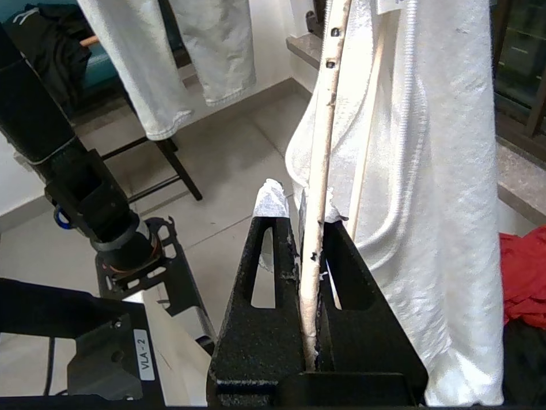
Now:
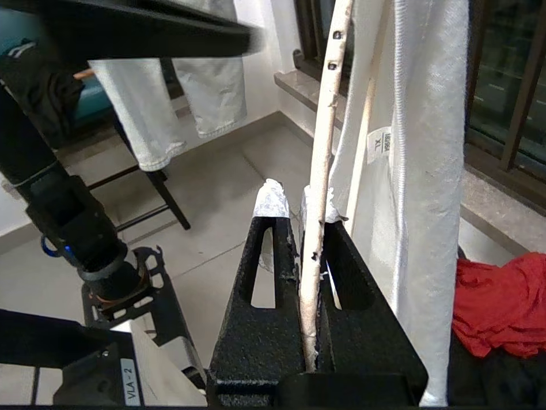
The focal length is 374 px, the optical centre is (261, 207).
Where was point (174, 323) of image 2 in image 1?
[187, 293]
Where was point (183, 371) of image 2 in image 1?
[197, 340]
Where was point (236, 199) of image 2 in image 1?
[247, 170]
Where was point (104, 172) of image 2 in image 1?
[116, 143]
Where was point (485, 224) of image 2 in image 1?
[506, 193]
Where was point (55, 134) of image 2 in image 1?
[63, 104]
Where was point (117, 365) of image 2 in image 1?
[130, 336]
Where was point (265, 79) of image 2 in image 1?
[276, 44]
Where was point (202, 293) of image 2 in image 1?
[215, 263]
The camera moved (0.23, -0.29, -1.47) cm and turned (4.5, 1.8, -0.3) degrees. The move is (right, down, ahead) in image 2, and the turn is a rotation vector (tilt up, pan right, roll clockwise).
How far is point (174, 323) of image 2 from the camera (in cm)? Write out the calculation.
Match in image 1: (187, 293)
Lens distortion: small
Without the rotation = (187, 293) rotated by (-4.5, -1.8, 0.3) degrees = (172, 325)
Shift in x = 172 - 174 = -2 px, too small to triangulate
Depth ≈ 56.8 cm
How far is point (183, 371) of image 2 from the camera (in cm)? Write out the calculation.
Match in image 1: (197, 340)
Lens distortion: small
Without the rotation = (197, 340) rotated by (-4.5, -1.8, 0.3) degrees = (182, 375)
Shift in y = 375 - 371 = 4 px, too small to triangulate
Depth ≈ 50.3 cm
